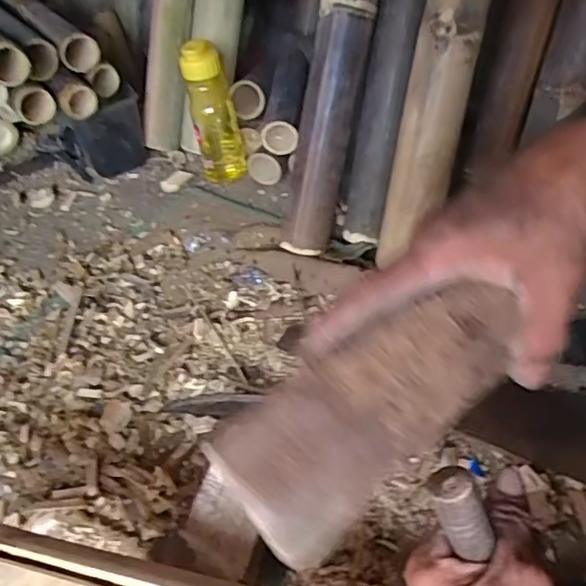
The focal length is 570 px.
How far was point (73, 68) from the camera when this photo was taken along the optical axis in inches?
32.63

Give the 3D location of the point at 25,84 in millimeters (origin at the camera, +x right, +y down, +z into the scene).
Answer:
(-367, -286, 785)

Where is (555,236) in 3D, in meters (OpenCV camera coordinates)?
(0.125, -0.027, 0.273)

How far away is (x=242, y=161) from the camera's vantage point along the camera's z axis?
3.114ft

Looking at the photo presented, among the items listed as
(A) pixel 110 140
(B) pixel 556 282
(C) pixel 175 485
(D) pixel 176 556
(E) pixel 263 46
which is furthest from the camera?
(E) pixel 263 46

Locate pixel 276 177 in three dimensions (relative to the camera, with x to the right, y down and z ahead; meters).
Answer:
(-0.025, -0.181, 0.904)

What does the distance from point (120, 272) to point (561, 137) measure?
2.027 feet

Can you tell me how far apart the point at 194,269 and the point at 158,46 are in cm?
38.8

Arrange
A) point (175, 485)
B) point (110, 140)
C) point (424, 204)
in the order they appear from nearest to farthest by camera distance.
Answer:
point (175, 485)
point (424, 204)
point (110, 140)

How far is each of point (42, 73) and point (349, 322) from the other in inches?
28.14

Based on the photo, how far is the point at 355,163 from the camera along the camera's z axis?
2.393 ft

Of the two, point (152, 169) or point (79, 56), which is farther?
point (152, 169)

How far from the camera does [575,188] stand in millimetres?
280

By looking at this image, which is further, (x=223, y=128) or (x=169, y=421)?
(x=223, y=128)

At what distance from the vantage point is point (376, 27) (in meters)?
0.672

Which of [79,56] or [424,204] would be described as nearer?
[424,204]

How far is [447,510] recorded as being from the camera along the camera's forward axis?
0.301 meters

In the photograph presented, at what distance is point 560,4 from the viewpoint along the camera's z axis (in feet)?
2.143

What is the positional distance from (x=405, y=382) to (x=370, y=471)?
0.140 feet

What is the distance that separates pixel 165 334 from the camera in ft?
2.301

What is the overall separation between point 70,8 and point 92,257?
115.3cm

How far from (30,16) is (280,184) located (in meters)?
0.461

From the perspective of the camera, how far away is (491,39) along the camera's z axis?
66.1cm
